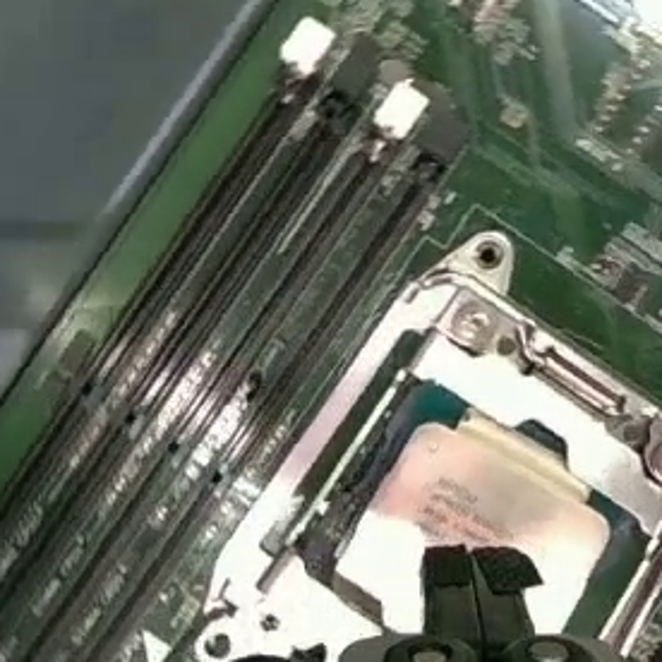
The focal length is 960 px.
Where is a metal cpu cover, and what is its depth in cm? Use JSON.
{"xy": [471, 430], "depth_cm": 18.1}
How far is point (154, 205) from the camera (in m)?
0.19
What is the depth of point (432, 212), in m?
0.19
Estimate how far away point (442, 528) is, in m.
0.18
